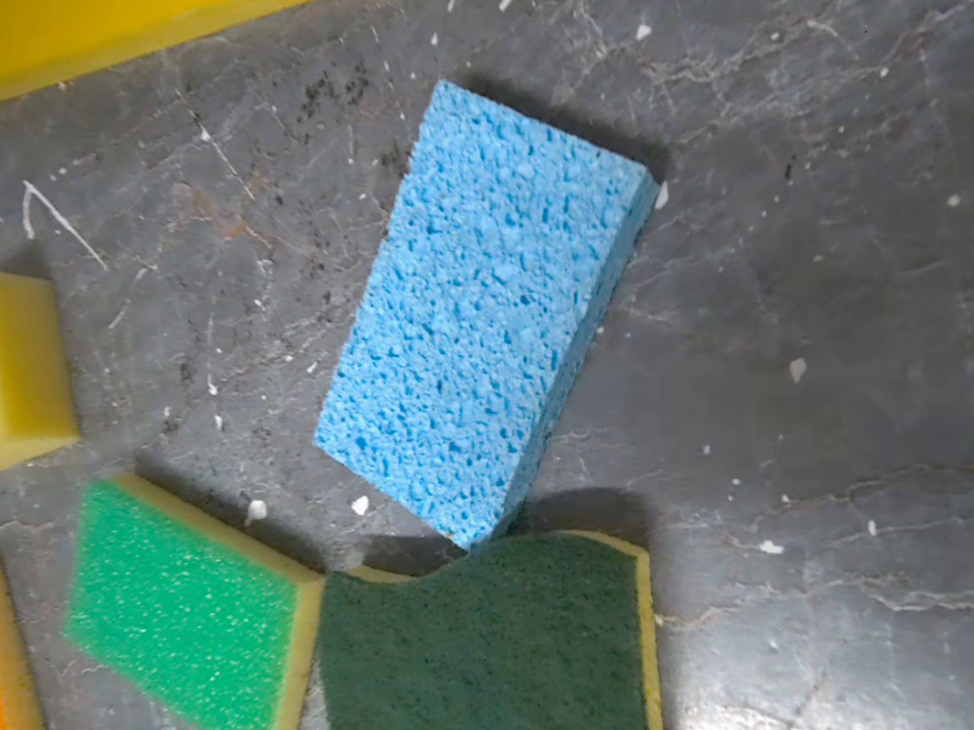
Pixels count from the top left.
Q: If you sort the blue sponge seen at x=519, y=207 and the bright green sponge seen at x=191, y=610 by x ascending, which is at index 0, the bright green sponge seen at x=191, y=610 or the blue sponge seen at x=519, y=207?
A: The bright green sponge.
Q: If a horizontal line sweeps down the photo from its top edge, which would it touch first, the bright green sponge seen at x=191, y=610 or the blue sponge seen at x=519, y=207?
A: The blue sponge.
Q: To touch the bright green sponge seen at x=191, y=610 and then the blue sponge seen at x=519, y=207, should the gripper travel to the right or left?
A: Right.
